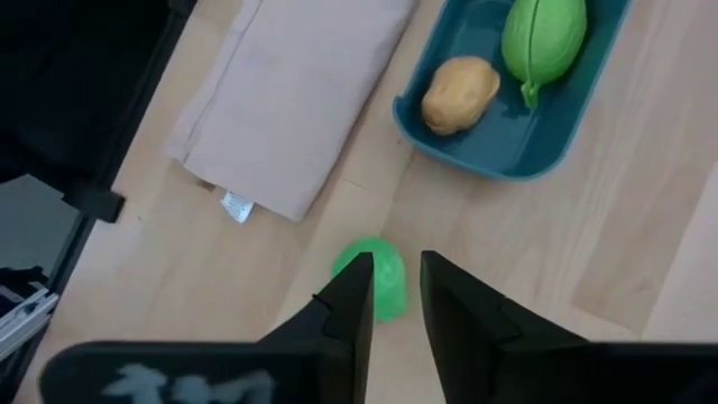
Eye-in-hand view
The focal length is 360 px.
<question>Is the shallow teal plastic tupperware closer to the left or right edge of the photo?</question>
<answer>right</answer>
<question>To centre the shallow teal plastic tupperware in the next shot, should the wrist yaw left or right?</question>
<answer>right</answer>
